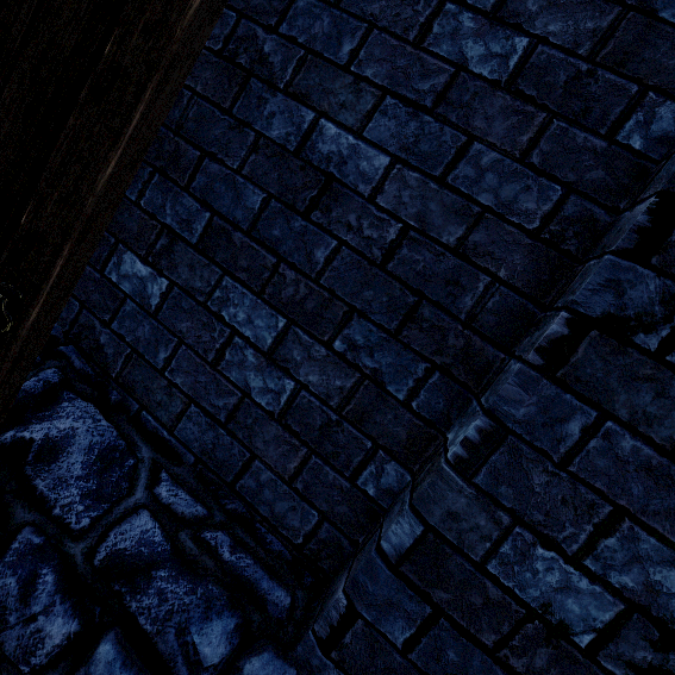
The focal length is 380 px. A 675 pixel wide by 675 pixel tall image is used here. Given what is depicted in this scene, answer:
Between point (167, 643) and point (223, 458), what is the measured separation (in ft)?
2.03

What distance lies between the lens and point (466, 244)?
1384 millimetres

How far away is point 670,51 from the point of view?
47.8 inches

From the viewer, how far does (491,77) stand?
134 centimetres

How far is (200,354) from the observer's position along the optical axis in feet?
5.46

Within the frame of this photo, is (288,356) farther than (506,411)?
Yes

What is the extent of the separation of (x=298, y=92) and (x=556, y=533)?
176cm

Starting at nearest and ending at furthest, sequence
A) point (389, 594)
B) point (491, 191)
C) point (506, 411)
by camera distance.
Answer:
1. point (506, 411)
2. point (389, 594)
3. point (491, 191)

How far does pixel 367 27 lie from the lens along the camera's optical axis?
1.43 metres

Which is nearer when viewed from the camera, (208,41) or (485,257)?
(485,257)

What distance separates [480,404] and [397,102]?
3.74 feet

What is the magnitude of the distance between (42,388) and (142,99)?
1359 millimetres

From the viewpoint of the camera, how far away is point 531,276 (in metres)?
1.34

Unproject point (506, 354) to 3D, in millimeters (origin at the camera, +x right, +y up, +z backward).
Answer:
(591, -56, -1369)

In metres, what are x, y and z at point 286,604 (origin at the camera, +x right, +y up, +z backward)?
(-0.19, -0.98, -1.44)

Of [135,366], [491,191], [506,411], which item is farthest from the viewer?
[135,366]

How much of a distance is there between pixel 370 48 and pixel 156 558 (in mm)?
2080

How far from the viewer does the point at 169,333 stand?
1700 mm

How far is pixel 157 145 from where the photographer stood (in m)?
1.68

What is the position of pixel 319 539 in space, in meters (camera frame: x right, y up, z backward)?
(-0.08, -0.81, -1.57)

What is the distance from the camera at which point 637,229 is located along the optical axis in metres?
1.04

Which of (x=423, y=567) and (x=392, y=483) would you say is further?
(x=392, y=483)

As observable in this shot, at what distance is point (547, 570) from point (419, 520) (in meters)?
0.35
